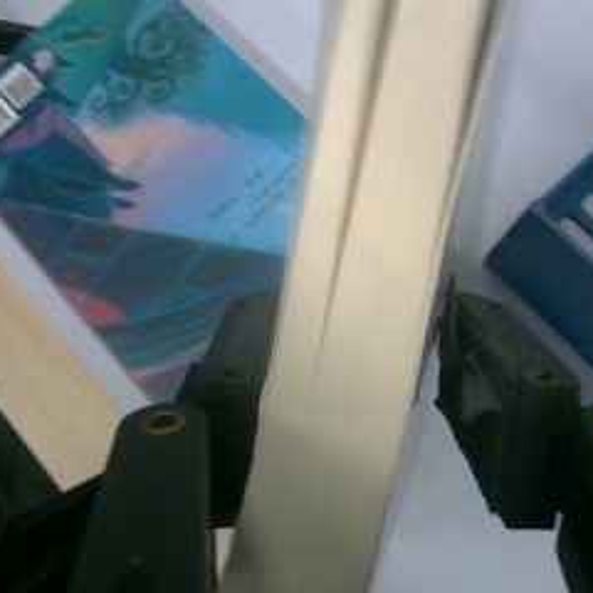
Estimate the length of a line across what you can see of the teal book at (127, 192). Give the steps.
Actual size ≈ 16.8 cm
Endpoints: (43, 268), (258, 74)
Size in the image = √((258 - 43)² + (268 - 74)²) = 290 px
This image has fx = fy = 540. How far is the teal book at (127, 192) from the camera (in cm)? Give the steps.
Depth = focal length × actual size / size in the image = 540 × 16.8 / 290 = 31.3 cm
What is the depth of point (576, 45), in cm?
35.1
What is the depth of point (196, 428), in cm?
6.9
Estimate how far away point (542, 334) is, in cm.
31.7
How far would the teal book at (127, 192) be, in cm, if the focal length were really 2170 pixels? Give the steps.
Depth = focal length × actual size / size in the image = 2170 × 16.8 / 290 = 125.7 cm
